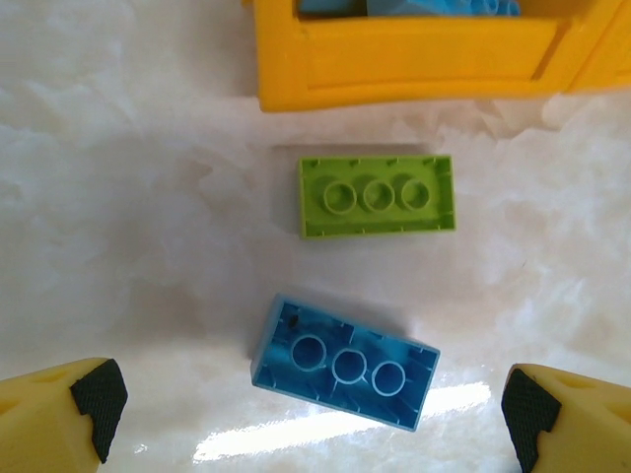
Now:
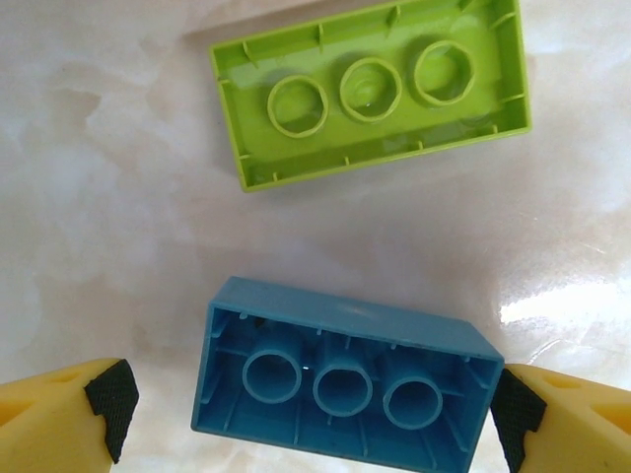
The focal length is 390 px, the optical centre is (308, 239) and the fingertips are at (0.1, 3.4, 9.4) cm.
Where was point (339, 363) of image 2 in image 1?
[349, 347]
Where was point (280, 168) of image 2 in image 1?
[322, 230]
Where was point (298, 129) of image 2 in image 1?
[338, 209]
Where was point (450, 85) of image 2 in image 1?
[415, 201]
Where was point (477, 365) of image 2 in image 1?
[423, 356]
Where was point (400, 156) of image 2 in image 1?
[391, 233]
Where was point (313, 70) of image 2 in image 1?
[349, 180]
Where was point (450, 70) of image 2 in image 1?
[416, 193]
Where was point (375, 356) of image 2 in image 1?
[366, 347]
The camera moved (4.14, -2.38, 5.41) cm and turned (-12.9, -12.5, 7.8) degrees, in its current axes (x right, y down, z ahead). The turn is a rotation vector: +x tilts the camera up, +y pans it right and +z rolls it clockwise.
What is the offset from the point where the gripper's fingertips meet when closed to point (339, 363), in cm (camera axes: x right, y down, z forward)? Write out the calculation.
Match in image 1: (349, 347)
Lens distortion: small
Corrected for the turn = (349, 347) rotated by (12.9, 12.5, -7.8) degrees = (444, 247)
Parallax in y = 247 - 363 = -116 px
Pixels from centre = 247 - 239 = 8 px
Depth = (focal length * move down - pixels from centre * move ahead) / parallax = (390 * (-2.38) - 8 * 5.41) / (-116) = (-928.2 - 43.28) / (-116) = -971.48 / (-116) = 8.4 cm
Right of the camera = (x - centre x) * depth / focal length = (339 - 308) * 8.4 / 390 = 0.7 cm
Down from the camera = (y - centre y) * depth / focal length = (363 - 239) * 8.4 / 390 = 2.7 cm
Offset = (right, down, depth) - fingertips = (0.7, 2.7, 8.4) - (0.1, 3.4, 9.4) = (0.6, -0.7, -1.0) cm
Between the fingers? maybe
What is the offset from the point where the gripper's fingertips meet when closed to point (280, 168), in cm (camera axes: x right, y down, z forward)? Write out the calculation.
Match in image 1: (322, 230)
Lens distortion: small
Corrected for the turn = (322, 230) rotated by (12.9, 12.5, -7.8) degrees = (404, 130)
Parallax in x = 404 - 280 = 124 px
Pixels from centre = 404 - 308 = 96 px
Depth = (focal length * move right - pixels from centre * move ahead) / parallax = (390 * 4.14 - 96 * 5.41) / 124 = (1614.6 - 519.36) / 124 = 1095.24 / 124 = 8.8 cm
Right of the camera = (x - centre x) * depth / focal length = (280 - 308) * 8.8 / 390 = -0.6 cm
Down from the camera = (y - centre y) * depth / focal length = (168 - 239) * 8.8 / 390 = -1.6 cm
Offset = (right, down, depth) - fingertips = (-0.6, -1.6, 8.8) - (0.1, 3.4, 9.4) = (-0.7, -5.0, -0.6) cm
Between the fingers? no
